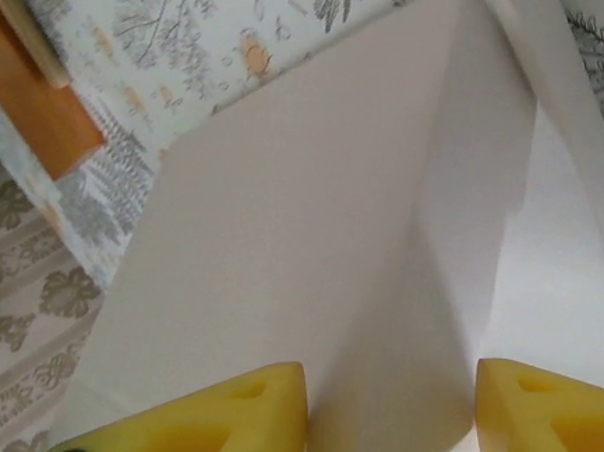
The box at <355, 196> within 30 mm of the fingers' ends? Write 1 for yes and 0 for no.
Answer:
0
